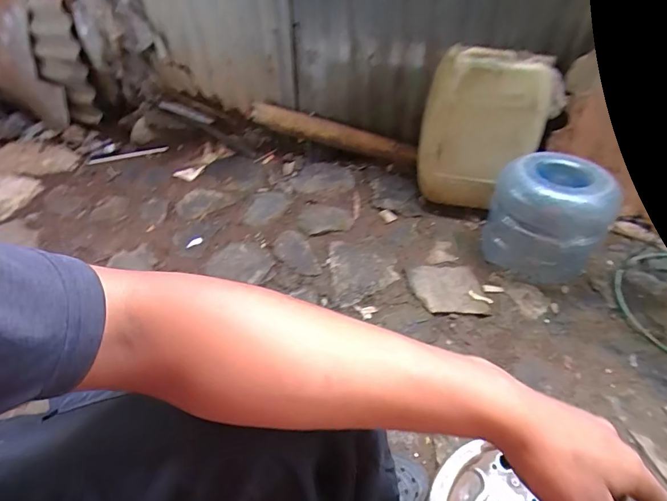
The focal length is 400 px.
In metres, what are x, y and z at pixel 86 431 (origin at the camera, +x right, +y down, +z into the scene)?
(-0.187, 0.137, 0.306)

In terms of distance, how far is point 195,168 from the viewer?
1.278 metres

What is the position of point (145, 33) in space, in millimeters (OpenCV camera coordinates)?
(-534, -617, 1147)

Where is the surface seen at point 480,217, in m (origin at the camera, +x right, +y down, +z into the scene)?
(0.416, -0.094, 1.143)

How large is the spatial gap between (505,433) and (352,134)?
44.35 inches

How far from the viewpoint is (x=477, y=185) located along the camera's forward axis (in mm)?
1097

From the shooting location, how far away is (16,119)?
1307 millimetres

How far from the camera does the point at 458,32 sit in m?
1.192

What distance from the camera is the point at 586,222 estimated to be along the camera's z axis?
2.774ft

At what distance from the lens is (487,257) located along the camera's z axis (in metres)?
1.051

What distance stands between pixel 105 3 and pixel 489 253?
1178 millimetres

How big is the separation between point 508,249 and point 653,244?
0.431m

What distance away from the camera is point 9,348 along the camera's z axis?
183 millimetres

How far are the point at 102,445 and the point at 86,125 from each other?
132.1cm

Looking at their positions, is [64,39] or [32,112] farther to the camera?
[32,112]

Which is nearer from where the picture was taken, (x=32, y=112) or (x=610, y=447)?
(x=610, y=447)

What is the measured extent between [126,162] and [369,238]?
853mm

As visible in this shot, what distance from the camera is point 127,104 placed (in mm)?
1307

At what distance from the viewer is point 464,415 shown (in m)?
0.253

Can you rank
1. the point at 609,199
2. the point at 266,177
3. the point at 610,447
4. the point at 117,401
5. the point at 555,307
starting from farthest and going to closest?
1. the point at 266,177
2. the point at 555,307
3. the point at 609,199
4. the point at 117,401
5. the point at 610,447

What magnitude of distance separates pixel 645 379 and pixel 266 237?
909mm

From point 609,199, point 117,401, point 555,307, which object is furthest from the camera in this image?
point 555,307

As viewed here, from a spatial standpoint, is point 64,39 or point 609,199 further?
point 64,39
